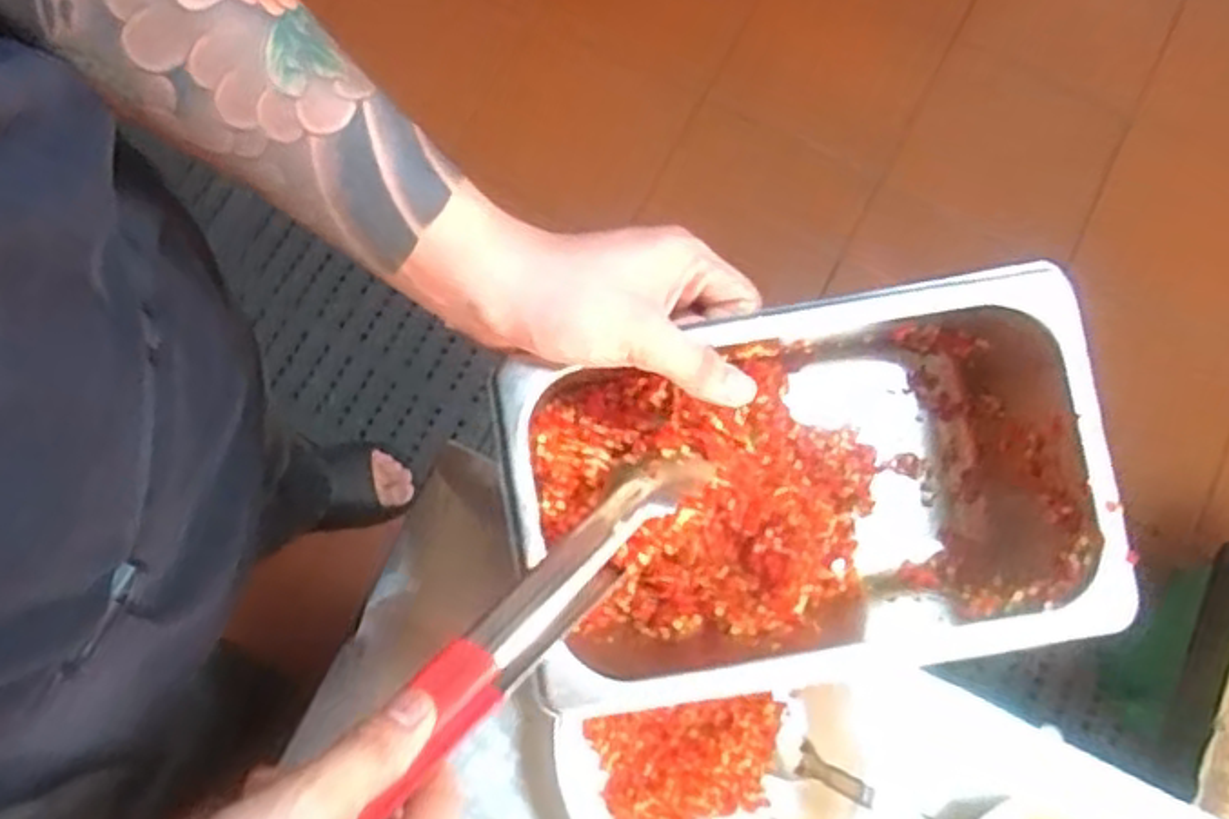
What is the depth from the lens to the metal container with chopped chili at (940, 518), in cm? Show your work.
Opposite edges: (511, 543), (1107, 435)
Actual span parallel to the image plane ≈ 28.7 cm
Apparent span = sqrt((1107 - 511)^2 + (543 - 435)^2) = 606 px
Focal length ≈ 1010 px
Depth = focal length * actual span / apparent span = 1010 * 28.7 / 606 = 47.8 cm
